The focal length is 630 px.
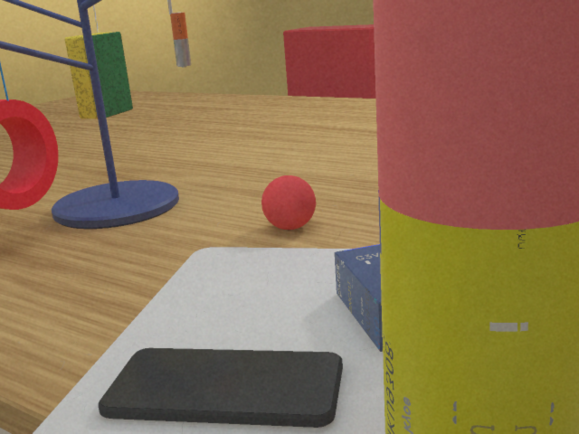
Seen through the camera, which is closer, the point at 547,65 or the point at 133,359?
the point at 547,65

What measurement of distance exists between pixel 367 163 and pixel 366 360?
505 millimetres

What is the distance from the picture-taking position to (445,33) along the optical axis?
0.636ft

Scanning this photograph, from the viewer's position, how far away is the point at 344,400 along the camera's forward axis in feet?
1.25

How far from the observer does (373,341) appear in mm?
438

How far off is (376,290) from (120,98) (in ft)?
1.81

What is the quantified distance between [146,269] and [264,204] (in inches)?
5.32

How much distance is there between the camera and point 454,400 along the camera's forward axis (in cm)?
23.5

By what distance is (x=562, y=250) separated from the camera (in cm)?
21.0

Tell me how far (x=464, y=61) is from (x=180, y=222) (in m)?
0.55

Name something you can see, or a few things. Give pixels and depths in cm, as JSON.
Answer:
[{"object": "sponge", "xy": [108, 74], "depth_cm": 82.8}, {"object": "ball", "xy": [289, 202], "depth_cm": 63.0}, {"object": "battery", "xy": [180, 39], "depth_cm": 60.9}]

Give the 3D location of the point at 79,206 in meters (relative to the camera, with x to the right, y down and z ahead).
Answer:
(-0.247, -0.012, 0.749)

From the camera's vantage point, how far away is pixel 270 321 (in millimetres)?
479

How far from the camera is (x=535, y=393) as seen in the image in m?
0.23

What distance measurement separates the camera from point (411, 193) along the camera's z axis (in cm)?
22.1

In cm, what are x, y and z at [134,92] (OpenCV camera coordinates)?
(-43.3, -34.7, 177.5)
